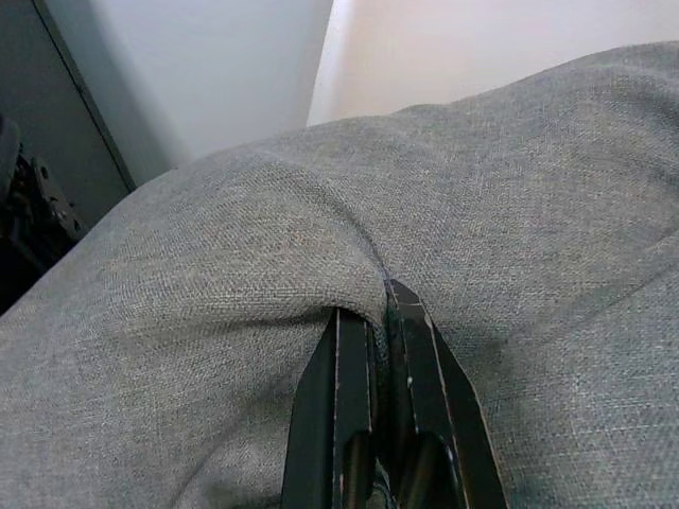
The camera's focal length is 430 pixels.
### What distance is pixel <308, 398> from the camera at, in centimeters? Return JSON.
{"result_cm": 7.4}

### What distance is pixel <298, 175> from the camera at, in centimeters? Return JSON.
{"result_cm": 11.2}

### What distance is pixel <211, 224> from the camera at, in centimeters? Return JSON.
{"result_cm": 10.5}

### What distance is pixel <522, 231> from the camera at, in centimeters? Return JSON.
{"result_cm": 11.4}

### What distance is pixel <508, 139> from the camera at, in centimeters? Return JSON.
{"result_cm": 13.1}

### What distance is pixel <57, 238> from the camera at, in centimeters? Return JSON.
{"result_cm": 26.7}

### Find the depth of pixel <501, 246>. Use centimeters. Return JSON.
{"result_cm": 11.2}

